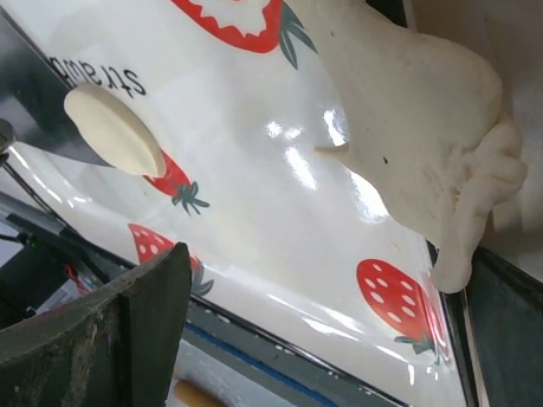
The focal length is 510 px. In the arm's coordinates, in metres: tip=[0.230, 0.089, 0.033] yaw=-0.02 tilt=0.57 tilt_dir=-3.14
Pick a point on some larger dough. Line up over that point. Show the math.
Larger dough: at (419, 112)
Going straight down, the gripper lands at: (364, 208)
Gap right in the image ≈ 0.021 m
Gap up in the image ≈ 0.067 m
Image right, in the arm's axes = (cos(yaw), sin(yaw)) = (cos(-0.02), sin(-0.02)) = (1.000, -0.020)
Image up, in the arm's axes = (-sin(yaw), cos(yaw)) = (0.020, 1.000)
Move = gap right × image right + gap up × image up = 0.021 × (1.000, -0.020) + 0.067 × (0.020, 1.000) = (0.022, 0.067) m
Target = tip + move = (0.230, 0.089) + (0.022, 0.067) = (0.252, 0.156) m
Distance to move = √(0.022² + 0.067²) = 0.071 m
Already lined up (within 0.02 m)? 0.071 ≥ 0.02, so no
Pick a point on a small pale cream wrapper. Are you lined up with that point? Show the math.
Small pale cream wrapper: at (114, 130)
Going straight down, the gripper lands at: (364, 208)
Gap right in the image ≈ -0.121 m
Gap up in the image ≈ -0.026 m (measured parallel to the ground, though from here the point appears above the landing spot)
Image right, in the arm's axes = (cos(yaw), sin(yaw)) = (cos(-0.02), sin(-0.02)) = (1.000, -0.020)
Image up, in the arm's axes = (-sin(yaw), cos(yaw)) = (0.020, 1.000)
Move = gap right × image right + gap up × image up = -0.121 × (1.000, -0.020) + (-0.026) × (0.020, 1.000) = (-0.122, -0.024) m
Target = tip + move = (0.230, 0.089) + (-0.122, -0.024) = (0.108, 0.065) m
Distance to move = √((-0.122)² + (-0.024)²) = 0.124 m
Lined up (within 0.02 m)? 0.124 ≥ 0.02, so no
